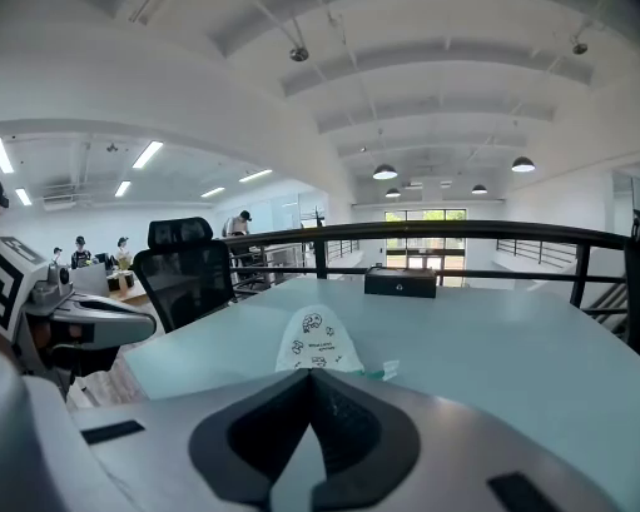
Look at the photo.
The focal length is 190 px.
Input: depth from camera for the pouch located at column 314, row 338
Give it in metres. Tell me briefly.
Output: Depth: 0.33 m.
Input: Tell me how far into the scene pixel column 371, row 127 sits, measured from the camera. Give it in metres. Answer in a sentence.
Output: The camera is 4.16 m from pixel column 371, row 127.
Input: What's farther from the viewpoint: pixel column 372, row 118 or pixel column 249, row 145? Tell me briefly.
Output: Farther: pixel column 372, row 118
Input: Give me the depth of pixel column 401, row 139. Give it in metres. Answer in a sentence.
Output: Its depth is about 4.46 m.
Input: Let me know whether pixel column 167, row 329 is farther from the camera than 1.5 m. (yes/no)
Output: No
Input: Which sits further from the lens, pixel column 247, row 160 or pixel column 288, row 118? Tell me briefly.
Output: Pixel column 288, row 118, by depth.
